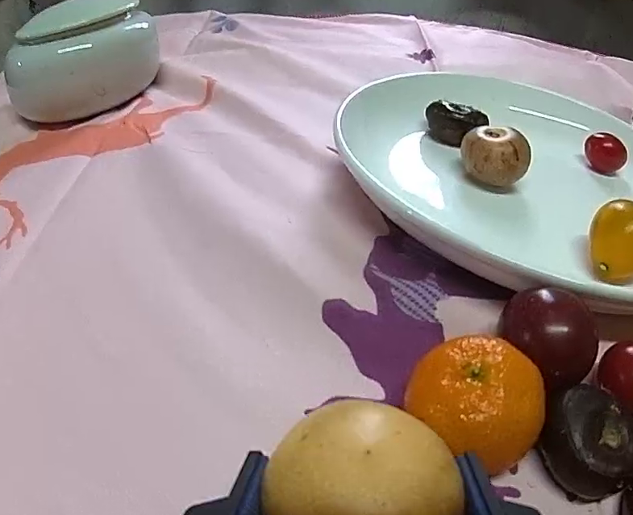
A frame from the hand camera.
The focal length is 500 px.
**Question:** Estimate the real-world distance between point (543, 52) and point (414, 52). In millimetres, please. Reply in plain English.
**Answer:** As the crow flies, point (543, 52) to point (414, 52) is 188 mm.

**Question:** Say the depth of point (543, 52). In millimetres, please. Reply in plain English.
**Answer:** In camera coordinates, point (543, 52) has a depth of 524 mm.

**Question:** What distance is there between point (522, 341) and point (442, 324) (millimetres)? Reply in plain English.
**Answer:** The real-world distance between point (522, 341) and point (442, 324) is approximately 40 mm.

**Question:** Checking: how far is point (39, 177) from my camera right now (millimetres)? Reply in plain English.
**Answer:** Relative to the camera, point (39, 177) sits at a depth of 285 mm.

**Question:** I wonder if point (442, 324) is further away from the camera than point (573, 382).
**Answer:** yes

**Question:** Could you estimate how far point (414, 52) is from the camera (millimetres)? Reply in plain English.
**Answer:** Point (414, 52) has a depth from the camera of 467 mm.

**Question:** Find the depth of point (522, 341). In millimetres, please. Reply in plain English.
**Answer:** Measured from the camera, point (522, 341) is 162 mm away.

